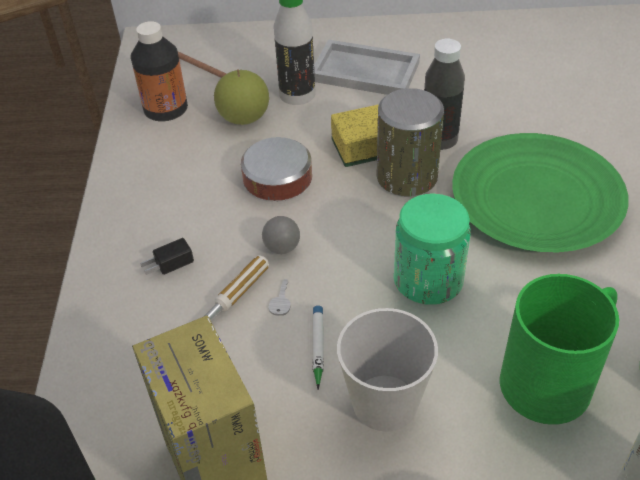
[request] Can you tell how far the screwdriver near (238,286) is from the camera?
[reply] About 0.877m
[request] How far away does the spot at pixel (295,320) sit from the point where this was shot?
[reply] About 0.866m
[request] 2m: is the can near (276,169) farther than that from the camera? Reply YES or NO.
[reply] NO
